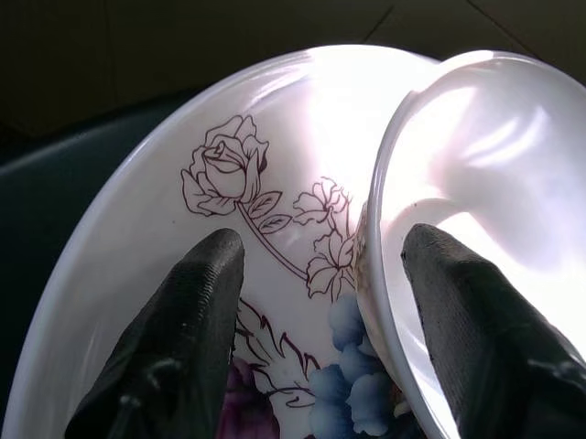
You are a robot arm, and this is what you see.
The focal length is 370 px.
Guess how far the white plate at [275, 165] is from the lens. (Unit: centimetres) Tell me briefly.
The depth of the white plate at [275, 165] is 13.9 centimetres.

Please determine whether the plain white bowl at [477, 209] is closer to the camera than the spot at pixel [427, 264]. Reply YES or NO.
NO

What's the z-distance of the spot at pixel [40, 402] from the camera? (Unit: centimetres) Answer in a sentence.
The z-distance from the camera to the spot at pixel [40, 402] is 8.2 centimetres.

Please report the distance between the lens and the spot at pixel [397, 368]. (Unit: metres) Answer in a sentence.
The spot at pixel [397, 368] has a depth from the camera of 0.082 metres.

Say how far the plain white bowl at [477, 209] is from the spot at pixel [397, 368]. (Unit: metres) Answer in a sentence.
The actual distance between the plain white bowl at [477, 209] and the spot at pixel [397, 368] is close to 0.101 metres.

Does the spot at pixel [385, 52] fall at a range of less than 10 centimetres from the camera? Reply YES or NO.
NO

